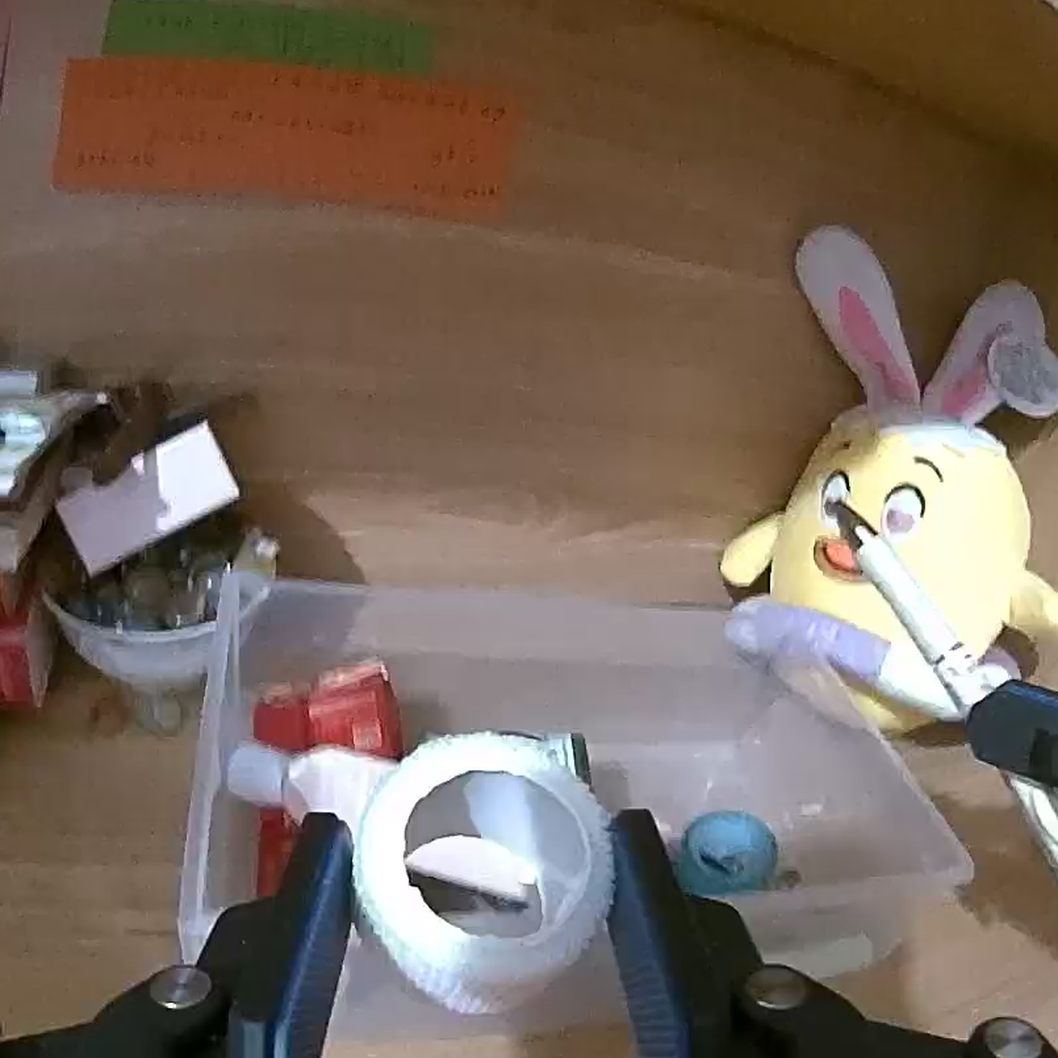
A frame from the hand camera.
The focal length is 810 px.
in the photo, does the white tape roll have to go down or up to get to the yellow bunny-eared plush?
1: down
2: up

2

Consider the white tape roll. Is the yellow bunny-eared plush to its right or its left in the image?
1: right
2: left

1

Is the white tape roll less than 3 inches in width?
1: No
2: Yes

2

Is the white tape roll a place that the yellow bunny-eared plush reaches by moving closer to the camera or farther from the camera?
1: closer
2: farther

1

